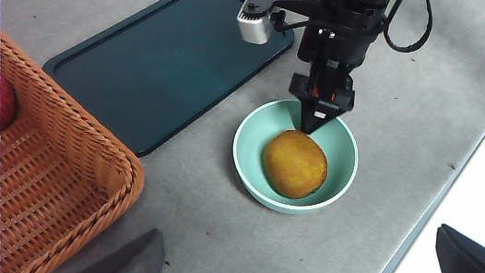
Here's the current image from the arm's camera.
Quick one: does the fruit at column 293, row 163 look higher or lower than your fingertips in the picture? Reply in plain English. The fruit at column 293, row 163 is higher in the picture.
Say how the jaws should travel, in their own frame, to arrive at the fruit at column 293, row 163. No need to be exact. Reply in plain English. Measured from the fingertips in gripper coordinates, the fruit at column 293, row 163 lies 9 millimetres left, 95 millimetres down and 268 millimetres forward.
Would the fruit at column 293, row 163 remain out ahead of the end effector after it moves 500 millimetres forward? No
